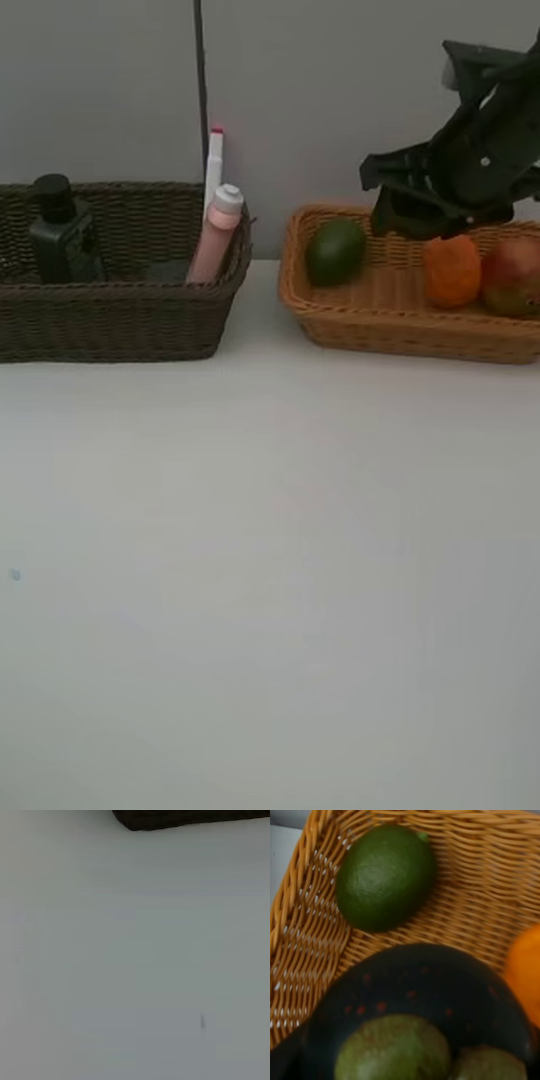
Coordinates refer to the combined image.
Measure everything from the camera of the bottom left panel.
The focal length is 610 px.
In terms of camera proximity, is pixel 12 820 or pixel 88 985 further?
pixel 12 820

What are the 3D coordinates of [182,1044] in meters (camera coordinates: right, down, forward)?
(0.032, 0.067, 0.419)

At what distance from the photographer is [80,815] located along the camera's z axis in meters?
0.55

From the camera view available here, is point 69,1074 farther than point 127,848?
No

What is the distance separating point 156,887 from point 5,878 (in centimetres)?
12.5

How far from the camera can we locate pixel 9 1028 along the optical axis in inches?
16.86

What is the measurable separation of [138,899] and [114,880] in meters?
0.03

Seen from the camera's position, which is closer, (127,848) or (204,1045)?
(204,1045)

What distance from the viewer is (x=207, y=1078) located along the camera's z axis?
40.4 cm

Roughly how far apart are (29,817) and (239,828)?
0.18 meters

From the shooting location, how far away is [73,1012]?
0.43 metres

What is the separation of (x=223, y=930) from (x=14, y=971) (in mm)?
161

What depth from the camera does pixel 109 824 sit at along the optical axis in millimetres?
542

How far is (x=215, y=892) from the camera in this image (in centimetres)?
49.5

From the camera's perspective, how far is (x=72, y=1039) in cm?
42.3

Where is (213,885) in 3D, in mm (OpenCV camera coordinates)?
(64, -49, 500)

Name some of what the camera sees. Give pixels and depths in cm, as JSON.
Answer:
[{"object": "bare table", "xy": [115, 988], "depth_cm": 44.6}]

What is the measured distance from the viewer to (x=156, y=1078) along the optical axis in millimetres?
405
